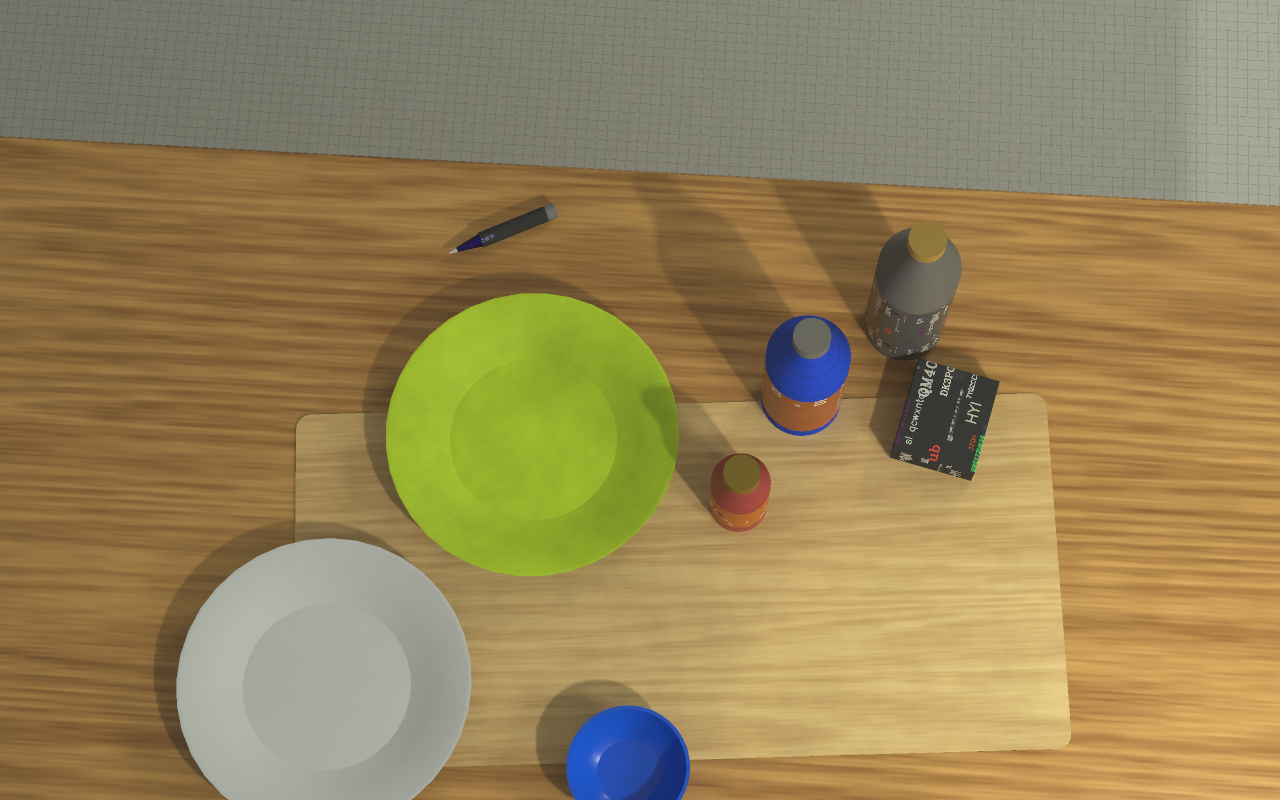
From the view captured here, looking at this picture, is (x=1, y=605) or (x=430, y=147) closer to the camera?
(x=1, y=605)

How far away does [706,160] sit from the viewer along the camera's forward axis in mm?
3144

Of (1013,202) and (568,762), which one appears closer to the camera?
(568,762)

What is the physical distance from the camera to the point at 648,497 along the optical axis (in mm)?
2111

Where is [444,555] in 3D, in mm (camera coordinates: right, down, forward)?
(-163, 130, 2120)

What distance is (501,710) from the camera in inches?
82.03

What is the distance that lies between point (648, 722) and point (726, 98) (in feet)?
4.200

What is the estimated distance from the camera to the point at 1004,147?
3145 mm

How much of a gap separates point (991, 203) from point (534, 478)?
18.24 inches

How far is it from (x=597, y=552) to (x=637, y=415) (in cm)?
12.6

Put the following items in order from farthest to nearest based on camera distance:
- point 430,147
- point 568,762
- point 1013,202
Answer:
point 430,147 → point 1013,202 → point 568,762

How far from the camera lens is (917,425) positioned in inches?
83.36

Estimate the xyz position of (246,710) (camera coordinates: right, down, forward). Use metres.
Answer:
(-0.322, 0.254, 2.081)

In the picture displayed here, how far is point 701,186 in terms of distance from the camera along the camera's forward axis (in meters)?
2.210

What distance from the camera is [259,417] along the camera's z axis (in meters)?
2.156

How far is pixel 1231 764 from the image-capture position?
206.7 cm

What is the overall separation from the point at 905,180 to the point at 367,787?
4.407 feet
